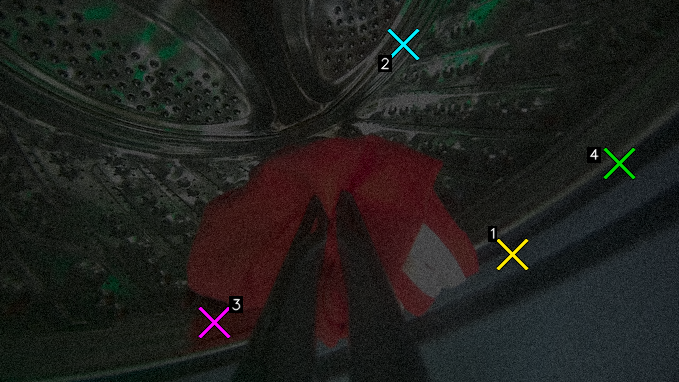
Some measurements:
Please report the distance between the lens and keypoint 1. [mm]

Keypoint 1 sits about 141 millimeters away.

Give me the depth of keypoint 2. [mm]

348 millimeters or so.

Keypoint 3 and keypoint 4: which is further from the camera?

The more distant is keypoint 3.

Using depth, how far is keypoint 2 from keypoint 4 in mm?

295 millimeters

